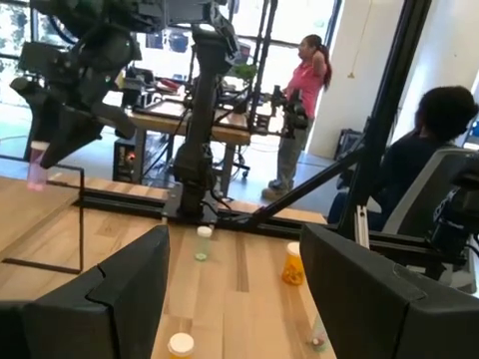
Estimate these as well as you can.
<question>Starting at the white bottle cap at (183, 342) in the picture, which direction, right or left, leads horizontally to the small pink bottle at (38, 176)?</question>
<answer>Left.</answer>
<question>To drop the small pink bottle at (38, 176) out of the shot soonest, which way should the camera pan, right or left?</question>
<answer>Right.</answer>
<question>Zoomed in at the bottom of this image and scrolling up, which of the white bottle cap at (183, 342) or the small pink bottle at (38, 176) comes into view first?</question>
<answer>The white bottle cap.</answer>
